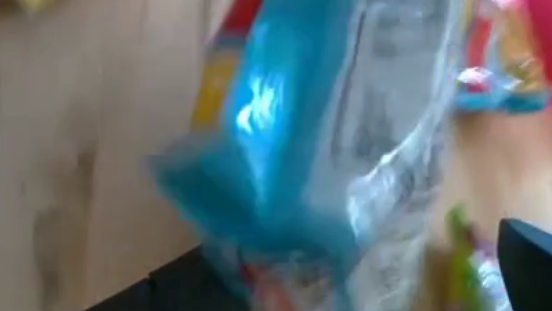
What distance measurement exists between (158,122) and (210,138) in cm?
9.7

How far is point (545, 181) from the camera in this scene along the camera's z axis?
26.9 centimetres

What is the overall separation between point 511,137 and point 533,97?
0.044m

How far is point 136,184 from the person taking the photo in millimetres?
144

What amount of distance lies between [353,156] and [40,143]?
10.3 centimetres

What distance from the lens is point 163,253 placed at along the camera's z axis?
0.139 m

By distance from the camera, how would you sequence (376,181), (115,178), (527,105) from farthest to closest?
(527,105)
(115,178)
(376,181)

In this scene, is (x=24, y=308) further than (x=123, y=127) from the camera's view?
No

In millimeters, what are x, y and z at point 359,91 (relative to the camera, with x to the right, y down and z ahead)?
(13, -10, 70)

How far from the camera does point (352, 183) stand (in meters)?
0.065

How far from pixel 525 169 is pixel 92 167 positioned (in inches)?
9.54

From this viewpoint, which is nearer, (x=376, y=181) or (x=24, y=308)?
(x=376, y=181)

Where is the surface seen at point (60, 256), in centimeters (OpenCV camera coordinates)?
(-5.6, 2.7, 12.6)

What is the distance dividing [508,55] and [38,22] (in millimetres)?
220

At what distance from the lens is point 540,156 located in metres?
0.279

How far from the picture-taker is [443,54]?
2.93 inches

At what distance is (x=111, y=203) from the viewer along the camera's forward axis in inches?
5.42

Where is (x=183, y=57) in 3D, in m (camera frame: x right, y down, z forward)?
(-0.033, -0.036, 0.171)

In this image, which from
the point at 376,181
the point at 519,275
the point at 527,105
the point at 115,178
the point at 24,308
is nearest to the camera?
the point at 376,181

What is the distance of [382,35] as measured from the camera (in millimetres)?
74

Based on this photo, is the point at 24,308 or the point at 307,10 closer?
the point at 307,10

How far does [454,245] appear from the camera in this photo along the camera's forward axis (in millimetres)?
184
